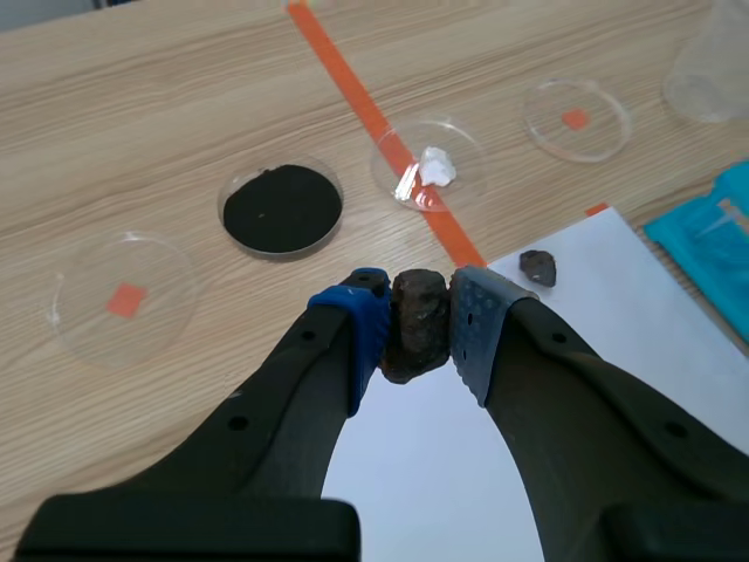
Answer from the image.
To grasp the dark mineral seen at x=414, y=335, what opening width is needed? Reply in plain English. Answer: For the dark mineral seen at x=414, y=335, the width is 1.7 centimeters.
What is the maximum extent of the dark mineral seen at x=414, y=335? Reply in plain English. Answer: The overall length of the dark mineral seen at x=414, y=335 works out to 3.2 centimeters.
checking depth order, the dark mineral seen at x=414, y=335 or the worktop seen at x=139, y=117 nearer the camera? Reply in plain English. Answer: Of the dark mineral seen at x=414, y=335 and the worktop seen at x=139, y=117, nearest the camera position is the dark mineral.
